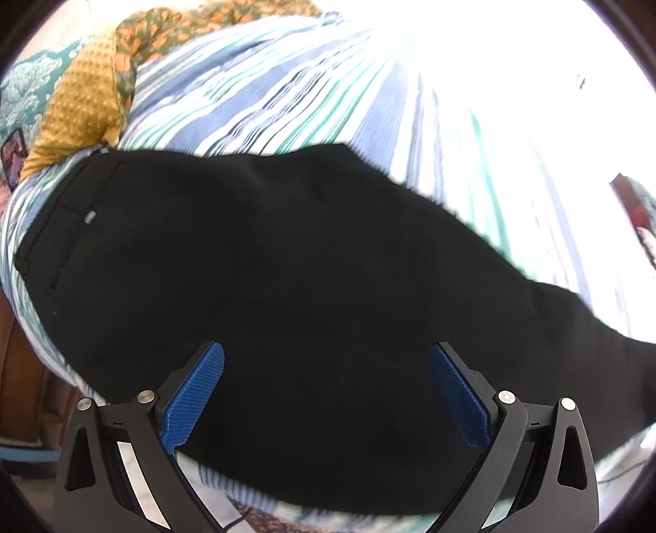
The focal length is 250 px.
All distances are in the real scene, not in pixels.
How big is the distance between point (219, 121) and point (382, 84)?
0.298m

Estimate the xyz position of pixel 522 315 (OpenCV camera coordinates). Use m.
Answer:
(0.157, 0.035, 0.155)

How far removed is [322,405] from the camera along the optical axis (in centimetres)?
11.6

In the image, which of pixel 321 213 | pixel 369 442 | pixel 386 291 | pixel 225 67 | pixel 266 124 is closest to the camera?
pixel 369 442

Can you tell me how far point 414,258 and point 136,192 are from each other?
8.84 inches

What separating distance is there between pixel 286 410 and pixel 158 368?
75 mm

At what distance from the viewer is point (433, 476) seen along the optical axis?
0.315ft

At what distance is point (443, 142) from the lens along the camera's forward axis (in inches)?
11.60

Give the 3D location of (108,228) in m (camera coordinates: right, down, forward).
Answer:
(-0.172, -0.034, 0.147)

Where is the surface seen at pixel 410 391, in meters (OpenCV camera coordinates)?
(0.047, 0.065, 0.122)

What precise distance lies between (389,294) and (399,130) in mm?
249

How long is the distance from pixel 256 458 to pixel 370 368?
78 millimetres

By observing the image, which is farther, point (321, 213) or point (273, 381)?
point (321, 213)

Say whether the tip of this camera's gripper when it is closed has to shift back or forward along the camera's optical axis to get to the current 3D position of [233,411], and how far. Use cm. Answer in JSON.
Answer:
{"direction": "back", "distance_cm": 2.1}

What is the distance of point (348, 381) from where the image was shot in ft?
0.404

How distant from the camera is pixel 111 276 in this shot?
13.3cm

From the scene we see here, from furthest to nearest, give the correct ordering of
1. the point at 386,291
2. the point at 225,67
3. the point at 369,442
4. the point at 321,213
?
the point at 225,67 → the point at 321,213 → the point at 386,291 → the point at 369,442

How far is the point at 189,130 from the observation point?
9.85 inches

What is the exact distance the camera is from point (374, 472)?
0.098 metres

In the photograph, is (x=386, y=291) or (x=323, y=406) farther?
(x=386, y=291)

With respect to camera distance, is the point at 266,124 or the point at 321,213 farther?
the point at 266,124

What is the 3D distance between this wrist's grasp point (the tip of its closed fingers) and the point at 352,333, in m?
0.017

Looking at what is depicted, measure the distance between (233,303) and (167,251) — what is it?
6.3cm

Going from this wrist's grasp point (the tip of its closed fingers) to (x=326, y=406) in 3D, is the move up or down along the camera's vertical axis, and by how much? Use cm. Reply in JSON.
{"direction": "down", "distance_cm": 3.3}

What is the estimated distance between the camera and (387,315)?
14.5cm

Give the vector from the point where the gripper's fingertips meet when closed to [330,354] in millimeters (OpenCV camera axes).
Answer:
(4, 9, 0)

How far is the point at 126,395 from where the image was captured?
100 mm
